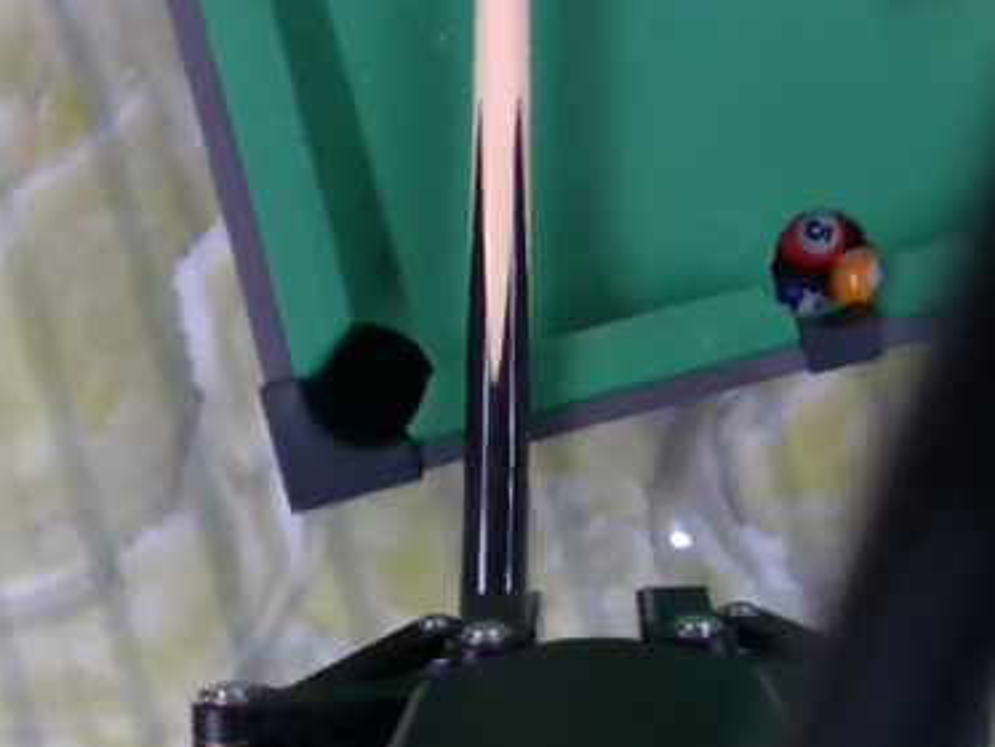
please estimate depth for the cue @ (497, 342)
I need it in cm. Digits only. -> 34.1
Would you say the black corner pocket @ (366, 388) is wider than 1.2 centimetres? (Y/N) -> Y
Could you work out the distance between the cue @ (497, 342) and the black corner pocket @ (366, 388)? I need it in cm. Digits only. -> 5.2
